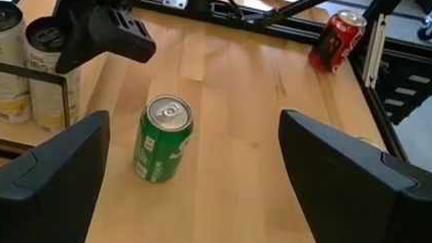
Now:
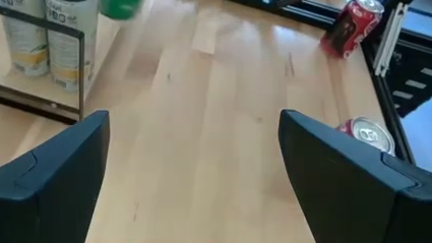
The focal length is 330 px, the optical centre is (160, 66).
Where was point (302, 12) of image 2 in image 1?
[287, 30]
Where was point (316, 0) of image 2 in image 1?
[300, 16]
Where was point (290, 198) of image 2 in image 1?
[294, 227]
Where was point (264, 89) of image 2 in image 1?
[257, 113]
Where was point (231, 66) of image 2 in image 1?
[221, 91]
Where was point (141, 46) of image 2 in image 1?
[129, 78]
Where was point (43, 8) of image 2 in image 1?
[22, 56]
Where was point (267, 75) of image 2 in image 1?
[259, 97]
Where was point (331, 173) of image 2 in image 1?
on the gripper
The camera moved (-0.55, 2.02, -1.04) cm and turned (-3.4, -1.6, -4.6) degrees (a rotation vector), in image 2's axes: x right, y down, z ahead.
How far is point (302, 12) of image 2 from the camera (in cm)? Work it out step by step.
In image 1: (287, 30)
Lens distortion: small
With the camera's turn undone = (287, 30) rotated by (3.4, 1.6, 4.6) degrees = (302, 20)
Disparity in y = 20 − 12 = 8 px, too small to triangulate
Depth by eye ≈ 74.6 cm
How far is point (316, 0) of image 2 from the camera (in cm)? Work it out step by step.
In image 1: (300, 16)
Lens distortion: small
With the camera's turn undone = (300, 16) rotated by (3.4, 1.6, 4.6) degrees = (317, 7)
Disparity in y = 7 − 0 = 7 px, too small to triangulate
Depth by eye ≈ 81.9 cm
